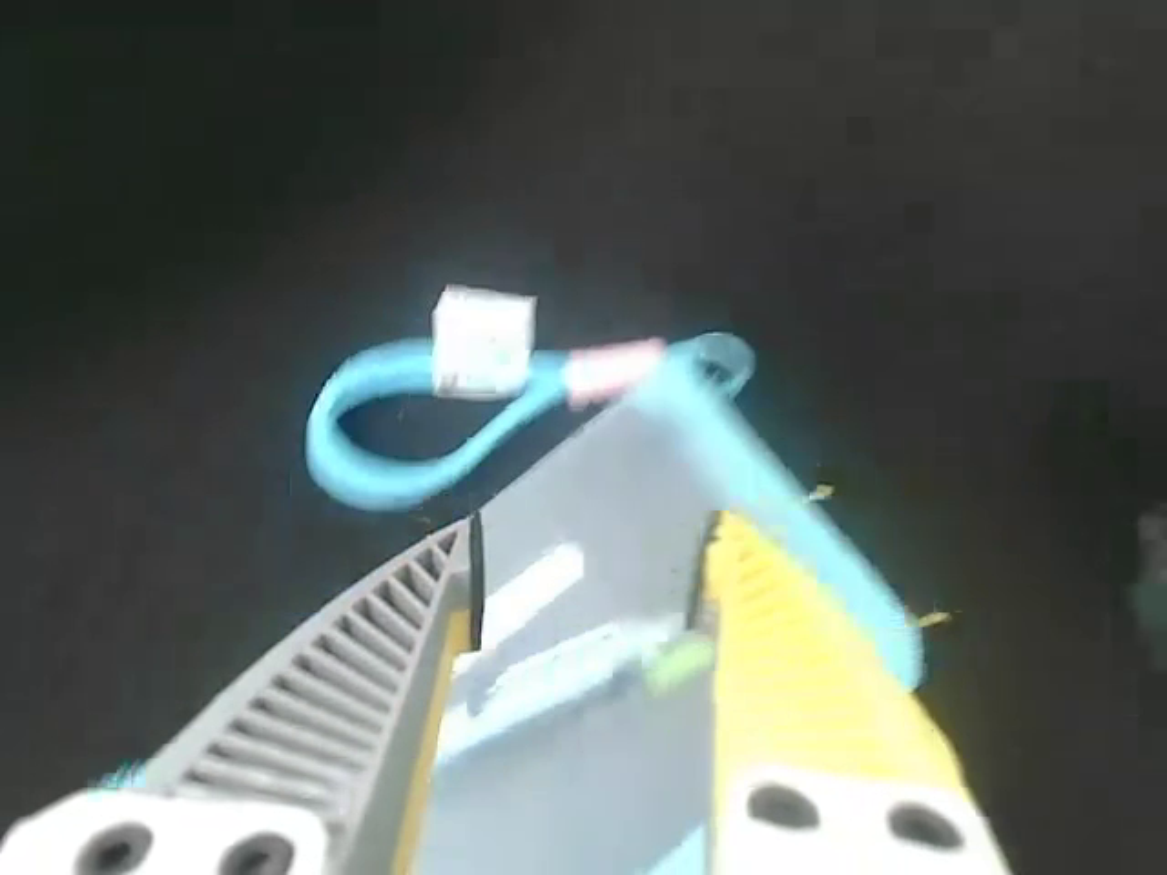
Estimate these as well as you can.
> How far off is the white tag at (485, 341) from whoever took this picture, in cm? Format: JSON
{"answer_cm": 29.6}
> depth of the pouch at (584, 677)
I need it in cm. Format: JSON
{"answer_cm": 26.1}
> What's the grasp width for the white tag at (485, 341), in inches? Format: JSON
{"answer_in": 1.4}
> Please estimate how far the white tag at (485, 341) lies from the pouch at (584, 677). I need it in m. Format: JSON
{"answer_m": 0.120}
